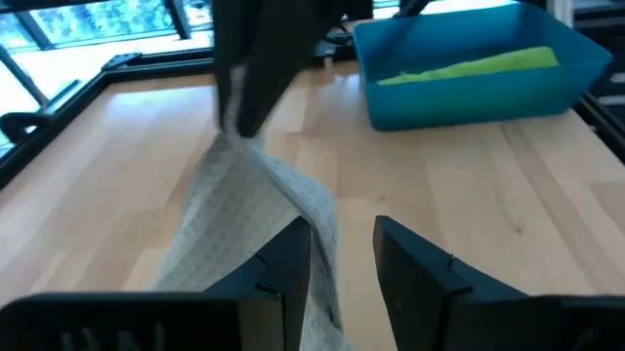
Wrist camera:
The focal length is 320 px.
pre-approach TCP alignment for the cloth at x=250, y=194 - Left: 35 millimetres and up: 9 millimetres
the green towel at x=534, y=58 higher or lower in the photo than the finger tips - Higher
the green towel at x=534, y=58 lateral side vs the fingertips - Right
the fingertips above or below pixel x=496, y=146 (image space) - Below
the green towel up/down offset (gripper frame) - Up: 63 millimetres
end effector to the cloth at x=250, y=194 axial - 14 millimetres
